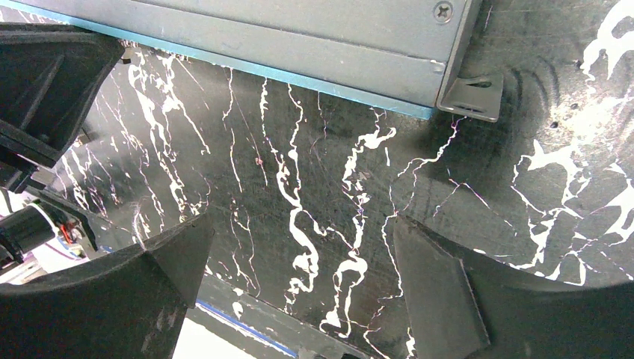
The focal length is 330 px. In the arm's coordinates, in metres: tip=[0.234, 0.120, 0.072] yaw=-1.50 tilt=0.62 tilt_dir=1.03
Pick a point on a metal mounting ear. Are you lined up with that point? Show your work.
Metal mounting ear: at (472, 96)
Going straight down, the gripper lands at: (354, 167)
Offset right in the picture ≈ 0.057 m
Offset up in the picture ≈ 0.056 m
Picture right, in the arm's axes = (cos(yaw), sin(yaw)) = (cos(-1.50), sin(-1.50)) = (0.071, -0.997)
Picture up, in the arm's axes = (-sin(yaw), cos(yaw)) = (0.997, 0.071)
Move = offset right × picture right + offset up × picture up = 0.057 × (0.071, -0.997) + 0.056 × (0.997, 0.071) = (0.060, -0.053) m
Goal = tip + move = (0.234, 0.120) + (0.060, -0.053) = (0.294, 0.067) m
Length of the move = √(0.060² + (-0.053)²) = 0.080 m
Lined up (within 0.02 m)? 0.080 ≥ 0.02, so no
